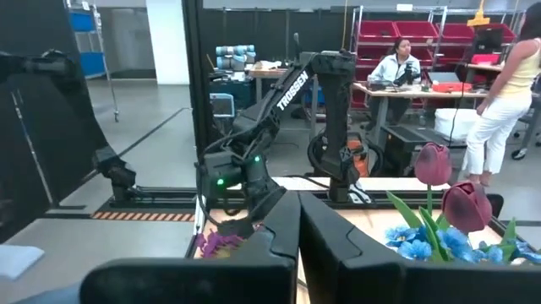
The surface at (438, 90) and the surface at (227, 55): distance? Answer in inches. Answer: ~89.7 in
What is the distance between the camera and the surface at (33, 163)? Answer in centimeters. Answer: I'd say 206.8 cm.
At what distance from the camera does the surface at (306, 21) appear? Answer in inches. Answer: 161.2 in or so.
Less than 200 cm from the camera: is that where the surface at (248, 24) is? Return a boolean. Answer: false
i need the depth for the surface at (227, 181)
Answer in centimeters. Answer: 48.0 cm from the camera.
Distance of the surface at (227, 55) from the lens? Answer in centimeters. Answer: The depth is 261.4 cm.
